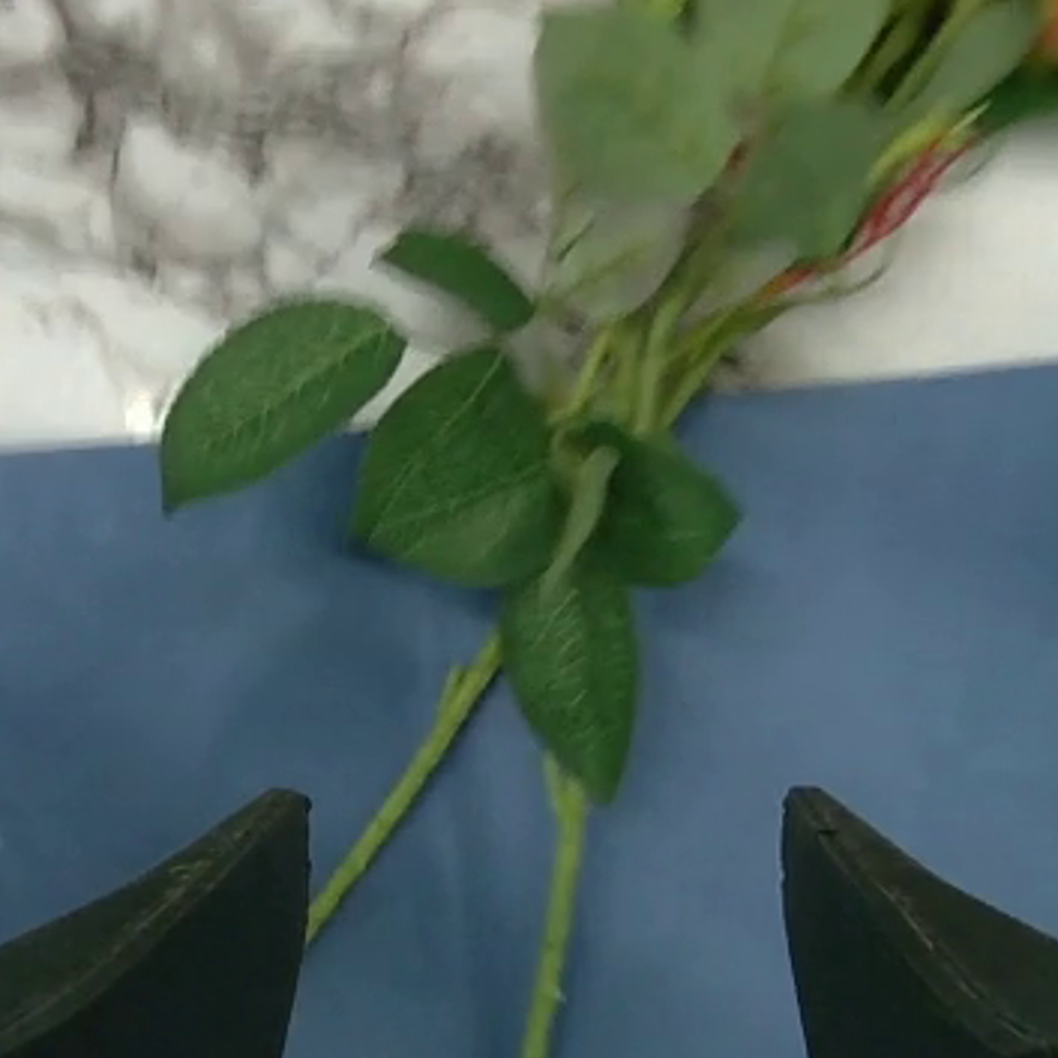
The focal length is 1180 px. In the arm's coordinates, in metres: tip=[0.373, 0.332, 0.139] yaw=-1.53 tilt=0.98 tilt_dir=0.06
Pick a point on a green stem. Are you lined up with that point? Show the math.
Green stem: at (570, 804)
Spot straight below the gripper: (573, 807)
Gap right in the picture: about -0.001 m
Gap up in the picture: about 0.000 m
Picture right, in the arm's axes = (cos(yaw), sin(yaw)) = (cos(-1.53), sin(-1.53)) = (0.041, -0.999)
Picture up, in the arm's axes = (-sin(yaw), cos(yaw)) = (0.999, 0.041)
Move = gap right * picture right + gap up * picture up = -0.001 * (0.041, -0.999) + 0.000 * (0.999, 0.041) = (0.000, 0.001) m
Target = tip + move = (0.373, 0.332) + (0.000, 0.001) = (0.373, 0.333) m
Distance to move = sqrt(0.000^2 + 0.001^2) = 0.001 m
Lined up (within 0.02 m)? 0.001 < 0.02, so yes
